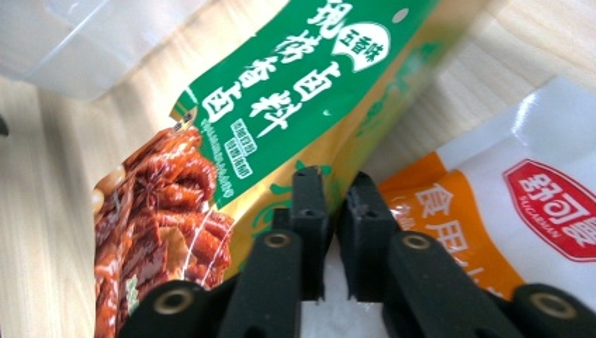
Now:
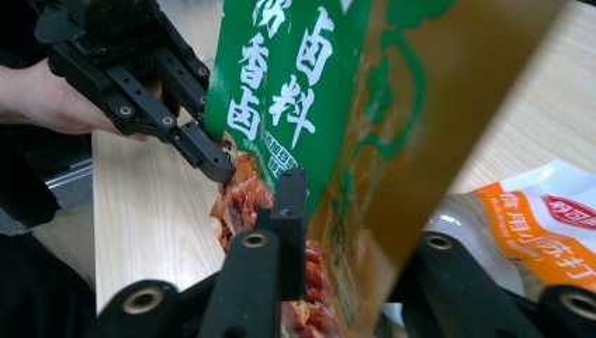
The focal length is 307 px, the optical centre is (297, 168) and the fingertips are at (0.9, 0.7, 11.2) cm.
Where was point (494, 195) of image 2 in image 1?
[406, 196]
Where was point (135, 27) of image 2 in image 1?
out of view
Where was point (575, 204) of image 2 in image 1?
[568, 182]
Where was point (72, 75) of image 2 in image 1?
out of view
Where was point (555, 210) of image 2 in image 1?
[529, 196]
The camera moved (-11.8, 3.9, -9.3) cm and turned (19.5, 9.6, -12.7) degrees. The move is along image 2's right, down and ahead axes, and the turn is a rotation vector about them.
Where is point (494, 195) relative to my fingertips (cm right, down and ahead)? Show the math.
In image 1: (406, 196)
Lens distortion: small
Corrected for the turn = (406, 196) rotated by (-19.5, -9.6, 12.7) degrees = (338, 325)
Shift in x = 338 - 494 = -156 px
Pixels from centre = 338 - 297 = 41 px
Depth = (focal length * move right - pixels from centre * move ahead) / shift = (307 * (-11.8) - 41 * (-9.3)) / (-156) = (-3622.6 - (-381.3)) / (-156) = -3241.3 / (-156) = 20.8 cm
Right of the camera ~ 13.5 cm
Down from the camera ~ 1.8 cm
From the fingertips = (right, down, depth) - fingertips = (13.5, 1.8, 20.8) - (0.9, 0.7, 11.2) = (12.6, 1.1, 9.6) cm
Would the fingertips close on that exact spot? no
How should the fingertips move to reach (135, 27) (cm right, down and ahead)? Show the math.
In image 1: out of view, so can't triangulate
Depth ~ 19.4 cm
Right of the camera ~ -10.4 cm
Down from the camera ~ -9.0 cm
From the fingertips = (right, down, depth) - fingertips = (-10.4, -9.0, 19.4) - (0.9, 0.7, 11.2) = (-11.3, -9.7, 8.2) cm
Would the fingertips close on that exact spot? no
